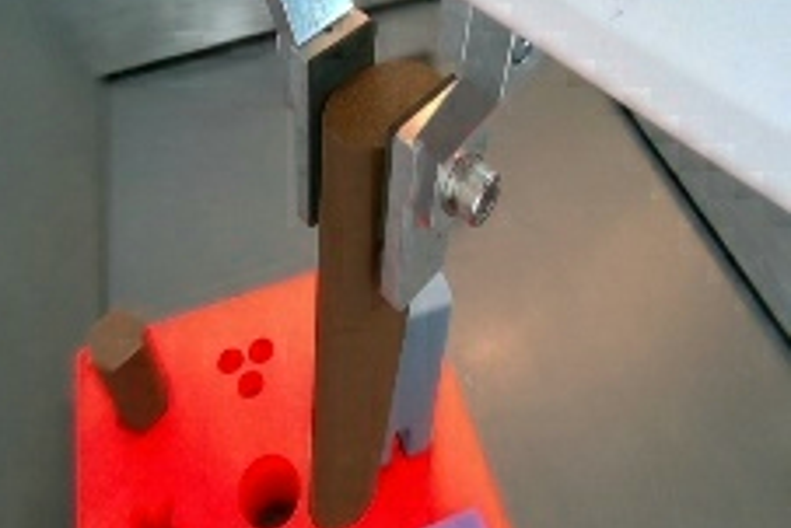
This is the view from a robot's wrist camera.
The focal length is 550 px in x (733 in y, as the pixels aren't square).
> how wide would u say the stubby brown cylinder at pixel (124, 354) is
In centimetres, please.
About 2.9 centimetres.
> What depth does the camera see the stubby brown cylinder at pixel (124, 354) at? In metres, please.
Depth: 0.295 metres.
